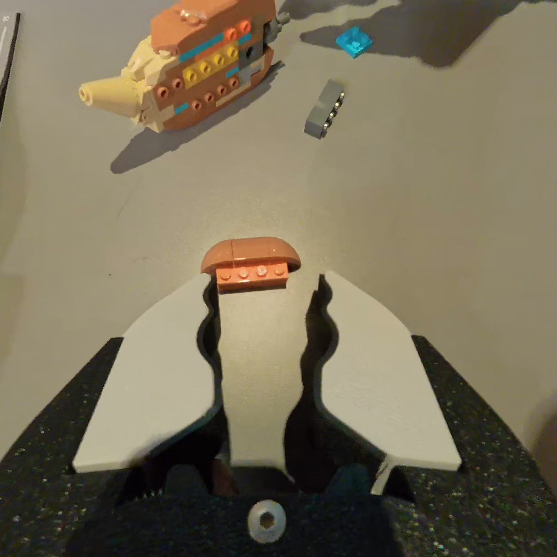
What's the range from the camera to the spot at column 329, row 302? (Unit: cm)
10.9 cm.
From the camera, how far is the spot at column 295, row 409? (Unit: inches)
5.4 in.
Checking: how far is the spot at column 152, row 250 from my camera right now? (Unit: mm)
154 mm.
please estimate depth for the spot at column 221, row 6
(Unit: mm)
142 mm.
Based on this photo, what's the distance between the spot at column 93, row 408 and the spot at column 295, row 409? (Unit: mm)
88 mm.
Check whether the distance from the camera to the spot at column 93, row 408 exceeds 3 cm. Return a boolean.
True
